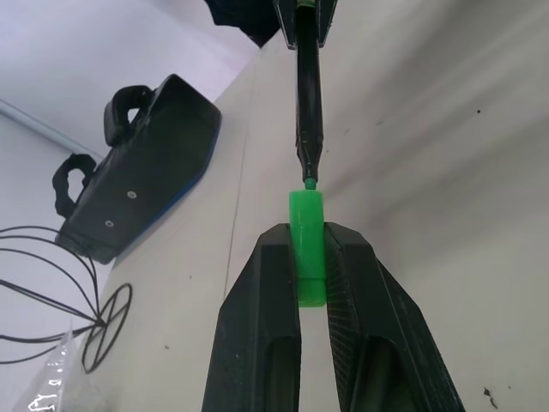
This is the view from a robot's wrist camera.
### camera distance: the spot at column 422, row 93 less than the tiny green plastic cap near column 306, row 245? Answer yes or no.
no

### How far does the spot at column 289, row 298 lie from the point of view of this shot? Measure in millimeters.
66

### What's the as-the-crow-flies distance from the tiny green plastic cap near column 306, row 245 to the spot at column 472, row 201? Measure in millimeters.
105

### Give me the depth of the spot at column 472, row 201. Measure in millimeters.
155

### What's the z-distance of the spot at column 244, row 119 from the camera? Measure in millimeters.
498

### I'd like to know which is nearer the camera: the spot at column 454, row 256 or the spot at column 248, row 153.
spot at column 454, row 256

